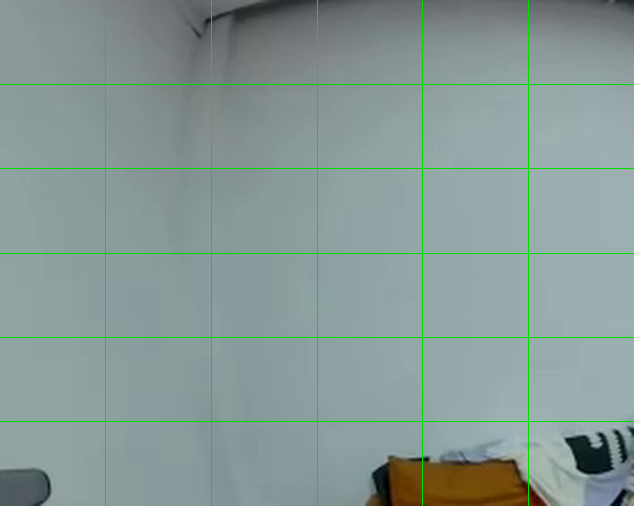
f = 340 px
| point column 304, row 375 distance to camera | 1.25 m |
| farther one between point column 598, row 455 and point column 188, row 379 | point column 188, row 379 |
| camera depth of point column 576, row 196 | 1.08 m |
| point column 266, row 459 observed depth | 1.23 m |
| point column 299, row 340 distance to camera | 1.29 m |
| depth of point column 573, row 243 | 1.04 m |
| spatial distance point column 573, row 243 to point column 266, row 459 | 1.44 m |
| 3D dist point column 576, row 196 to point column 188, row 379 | 1.63 m |
